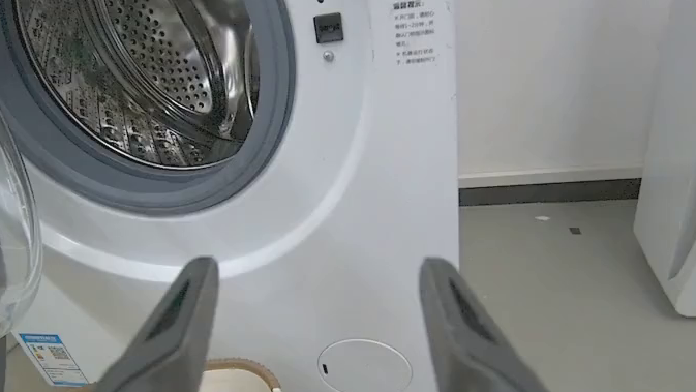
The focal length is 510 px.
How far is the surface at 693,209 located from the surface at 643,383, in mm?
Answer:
Somewhere around 228mm.
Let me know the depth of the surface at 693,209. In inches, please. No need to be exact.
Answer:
That's 26in.
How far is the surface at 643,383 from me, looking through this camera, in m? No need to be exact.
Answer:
About 0.64m.
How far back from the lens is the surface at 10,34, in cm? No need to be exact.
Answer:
It's about 51cm away.
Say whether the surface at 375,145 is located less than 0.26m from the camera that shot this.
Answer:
no
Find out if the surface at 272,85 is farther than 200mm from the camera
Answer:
yes
